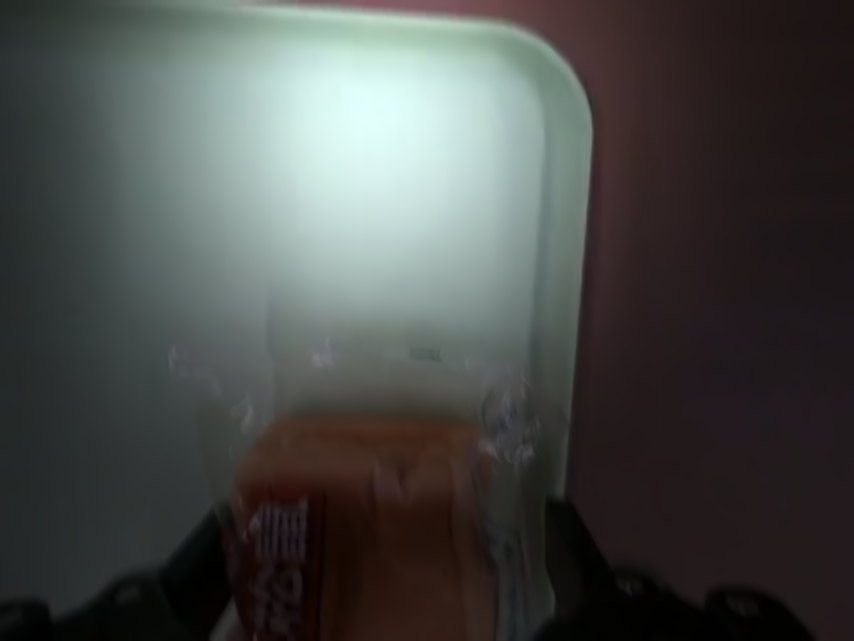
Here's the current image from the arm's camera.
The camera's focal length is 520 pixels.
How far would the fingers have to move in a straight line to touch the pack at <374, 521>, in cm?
The distance from the fingertips to the pack at <374, 521> is 2.5 centimeters.
